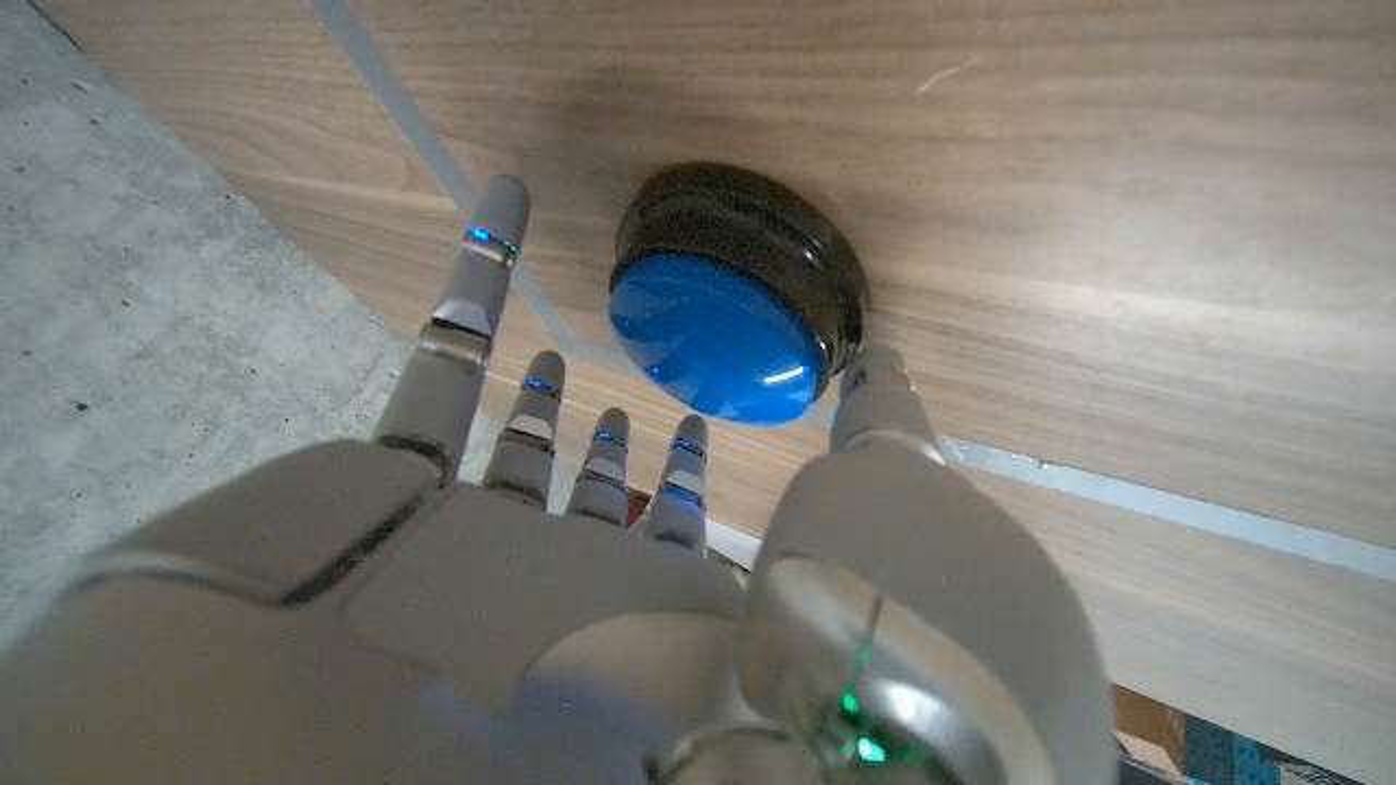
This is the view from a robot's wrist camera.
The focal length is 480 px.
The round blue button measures 6.6 cm across.
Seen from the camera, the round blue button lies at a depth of 14.1 cm.
